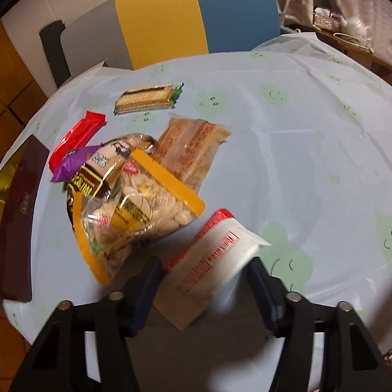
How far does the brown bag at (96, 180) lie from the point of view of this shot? The brown bag at (96, 180) sits about 15.2 centimeters away.
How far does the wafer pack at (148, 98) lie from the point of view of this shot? The wafer pack at (148, 98) sits about 23.3 centimeters away.
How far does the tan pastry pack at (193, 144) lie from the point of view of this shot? The tan pastry pack at (193, 144) sits about 16.1 centimeters away.
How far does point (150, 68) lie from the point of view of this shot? Point (150, 68) sits about 34.1 centimeters away.
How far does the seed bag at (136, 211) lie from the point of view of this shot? The seed bag at (136, 211) sits about 13.0 centimeters away.
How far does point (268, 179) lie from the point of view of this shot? Point (268, 179) sits about 15.4 centimeters away.
